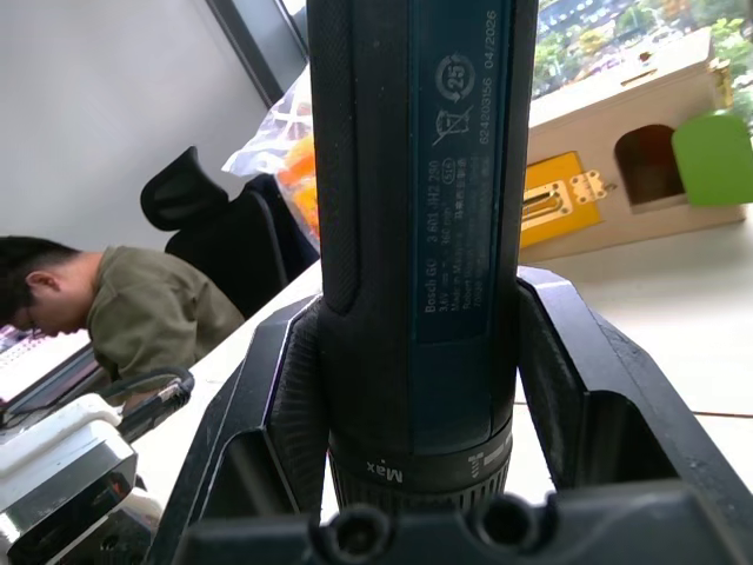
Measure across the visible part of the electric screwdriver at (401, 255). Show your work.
Actual size ≈ 3.1 cm
Endpoints: (321, 255), (517, 255)
Apparent size = 517 - 321 = 196 px
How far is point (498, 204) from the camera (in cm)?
6.9
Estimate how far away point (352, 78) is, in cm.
6.3
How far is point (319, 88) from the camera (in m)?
0.066
